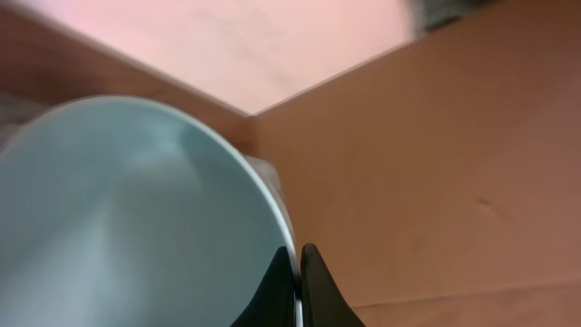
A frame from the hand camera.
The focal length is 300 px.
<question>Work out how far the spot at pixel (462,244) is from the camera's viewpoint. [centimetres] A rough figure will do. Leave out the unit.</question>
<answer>41</answer>
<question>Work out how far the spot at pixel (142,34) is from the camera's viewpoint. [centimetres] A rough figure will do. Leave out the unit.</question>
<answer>37</answer>
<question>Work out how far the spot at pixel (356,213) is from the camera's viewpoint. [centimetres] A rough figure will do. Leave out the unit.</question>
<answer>48</answer>
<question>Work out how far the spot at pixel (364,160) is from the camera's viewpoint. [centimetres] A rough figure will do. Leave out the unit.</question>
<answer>48</answer>
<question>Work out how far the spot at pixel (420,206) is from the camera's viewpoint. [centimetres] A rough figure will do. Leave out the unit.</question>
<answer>44</answer>
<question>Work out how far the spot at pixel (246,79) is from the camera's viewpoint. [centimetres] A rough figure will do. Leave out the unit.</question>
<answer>52</answer>
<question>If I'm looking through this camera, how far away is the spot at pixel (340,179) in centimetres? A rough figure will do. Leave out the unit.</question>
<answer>49</answer>
